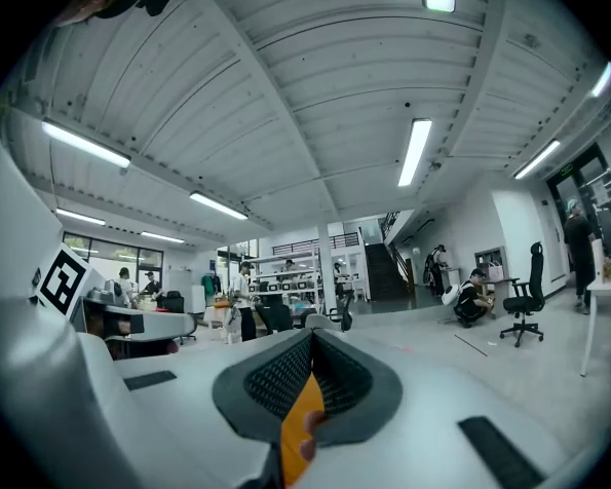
<question>Ranking the surface at x=451, y=329 and the surface at x=332, y=110 by distance from the camera, which comes out farther?</question>
<answer>I think the surface at x=451, y=329.</answer>
<question>Does the surface at x=181, y=220 lie beyond 5 feet of the camera?</question>
<answer>Yes.</answer>
<question>Which one is farther, camera-wise: the surface at x=290, y=182 or the surface at x=298, y=222?</question>
<answer>The surface at x=298, y=222 sits farther back.</answer>
